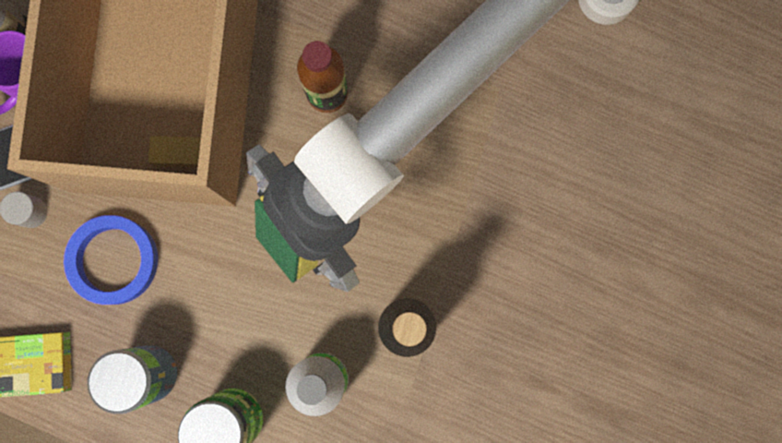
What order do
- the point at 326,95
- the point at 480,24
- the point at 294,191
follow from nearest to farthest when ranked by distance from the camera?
the point at 480,24 < the point at 294,191 < the point at 326,95

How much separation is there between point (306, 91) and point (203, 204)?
190 millimetres

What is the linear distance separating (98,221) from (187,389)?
0.223 metres

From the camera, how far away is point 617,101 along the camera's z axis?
1050 mm

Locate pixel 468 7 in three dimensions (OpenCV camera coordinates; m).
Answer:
(0.095, -0.262, 1.061)

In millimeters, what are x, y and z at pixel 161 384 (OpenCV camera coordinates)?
(-250, 178, 943)

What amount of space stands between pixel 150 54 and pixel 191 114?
9.0 cm

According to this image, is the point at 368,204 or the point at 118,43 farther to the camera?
the point at 118,43

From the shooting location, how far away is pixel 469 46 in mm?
587

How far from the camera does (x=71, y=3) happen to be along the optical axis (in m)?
0.965

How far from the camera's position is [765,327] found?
3.352 feet

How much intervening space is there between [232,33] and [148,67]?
0.172m

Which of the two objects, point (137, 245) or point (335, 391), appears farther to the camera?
point (137, 245)

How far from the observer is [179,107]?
1.043 metres

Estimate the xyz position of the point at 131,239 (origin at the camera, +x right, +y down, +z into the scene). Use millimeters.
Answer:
(-309, 21, 1029)

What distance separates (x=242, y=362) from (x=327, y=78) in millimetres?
347

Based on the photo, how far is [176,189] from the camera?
91.5cm

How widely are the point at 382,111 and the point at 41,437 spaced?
4.608ft

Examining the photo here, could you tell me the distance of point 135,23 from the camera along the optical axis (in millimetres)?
1054

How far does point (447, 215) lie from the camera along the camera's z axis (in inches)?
40.70

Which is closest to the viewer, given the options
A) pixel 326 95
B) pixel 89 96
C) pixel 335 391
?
pixel 335 391

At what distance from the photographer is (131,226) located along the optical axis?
1.007 metres

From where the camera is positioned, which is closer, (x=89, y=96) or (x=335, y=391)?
(x=335, y=391)
